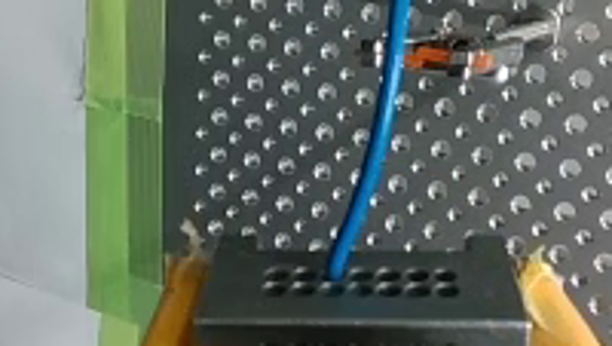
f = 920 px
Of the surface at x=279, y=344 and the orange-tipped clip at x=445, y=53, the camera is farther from the orange-tipped clip at x=445, y=53.
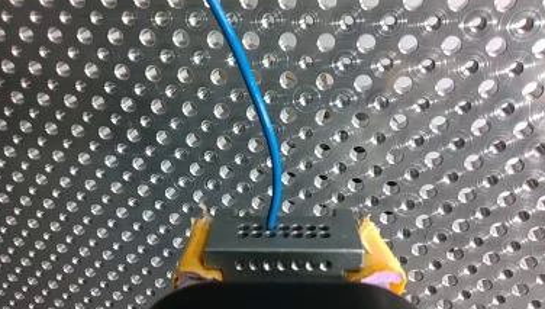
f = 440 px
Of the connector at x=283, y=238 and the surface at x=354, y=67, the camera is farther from the surface at x=354, y=67.
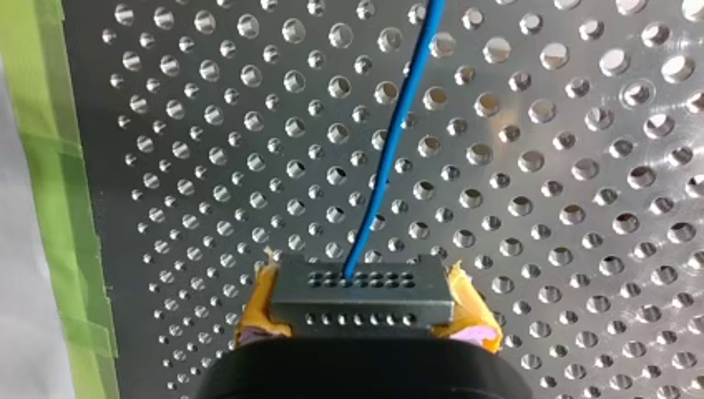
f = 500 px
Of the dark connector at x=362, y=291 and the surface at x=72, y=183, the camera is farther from the surface at x=72, y=183.
